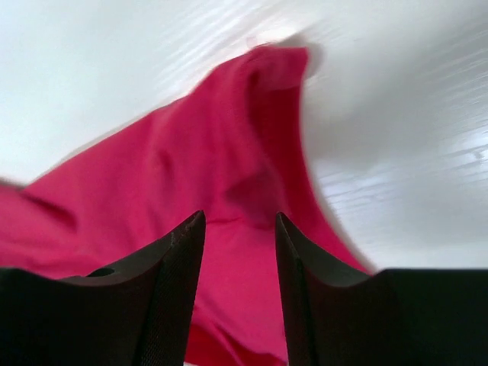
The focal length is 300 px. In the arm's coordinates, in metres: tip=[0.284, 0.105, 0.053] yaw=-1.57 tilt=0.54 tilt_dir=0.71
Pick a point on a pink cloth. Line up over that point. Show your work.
Pink cloth: pixel (219, 152)
Spot straight below the gripper: (263, 187)
Offset right in the picture: about -0.028 m
Offset up in the picture: about 0.019 m
Picture right, in the arm's axes = (cos(yaw), sin(yaw)) = (cos(-1.57), sin(-1.57)) = (0.001, -1.000)
Picture up, in the arm's axes = (-sin(yaw), cos(yaw)) = (1.000, 0.001)
Move = offset right * picture right + offset up * picture up = -0.028 * (0.001, -1.000) + 0.019 * (1.000, 0.001) = (0.019, 0.028) m
New position = tip + move = (0.284, 0.105) + (0.019, 0.028) = (0.303, 0.133) m
Length of the move = sqrt(0.019^2 + 0.028^2) = 0.034 m
Lined up to begin with (within 0.02 m)? 0.034 >= 0.02, so no
